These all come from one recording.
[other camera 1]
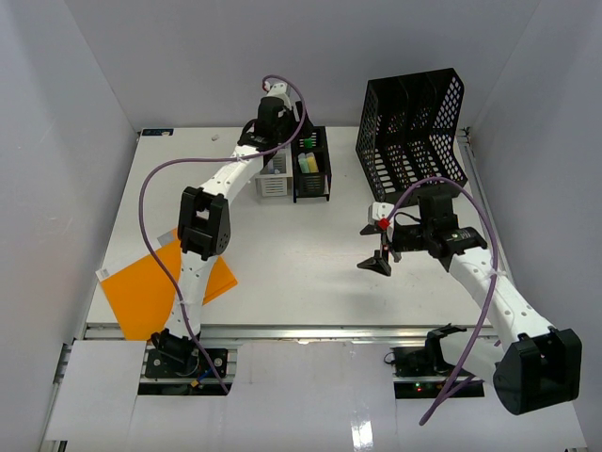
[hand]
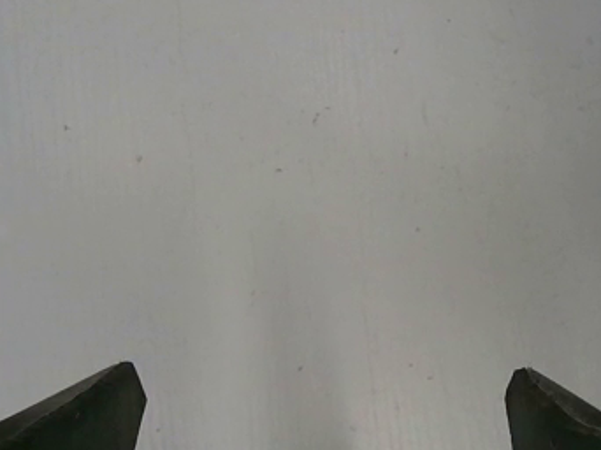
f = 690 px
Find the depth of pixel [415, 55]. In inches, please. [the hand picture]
Around 14.2 inches
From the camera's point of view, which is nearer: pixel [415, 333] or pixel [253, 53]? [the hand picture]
Pixel [415, 333]
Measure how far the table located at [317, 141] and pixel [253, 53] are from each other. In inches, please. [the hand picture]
Around 2.2 inches
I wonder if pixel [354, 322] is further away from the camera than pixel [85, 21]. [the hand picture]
No
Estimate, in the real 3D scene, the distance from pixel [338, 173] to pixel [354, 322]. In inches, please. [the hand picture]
Around 2.9 inches
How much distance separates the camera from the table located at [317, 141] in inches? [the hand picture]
Around 13.5 inches
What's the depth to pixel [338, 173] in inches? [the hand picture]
Around 13.2 inches
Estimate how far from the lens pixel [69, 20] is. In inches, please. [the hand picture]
Around 14.3 inches
